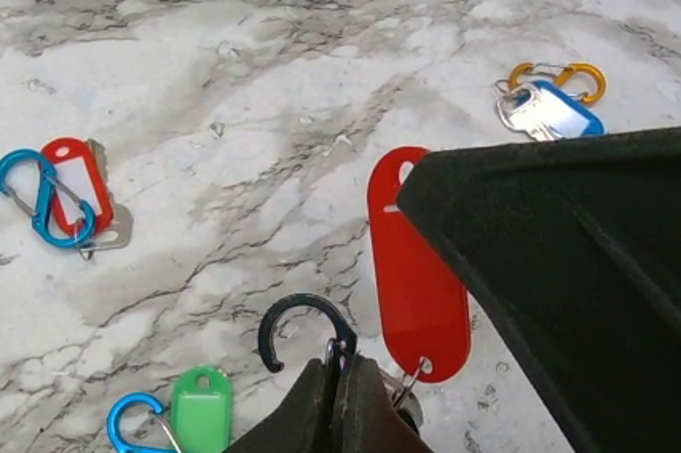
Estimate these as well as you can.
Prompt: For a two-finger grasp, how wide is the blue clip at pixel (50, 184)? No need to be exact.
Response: 18 mm

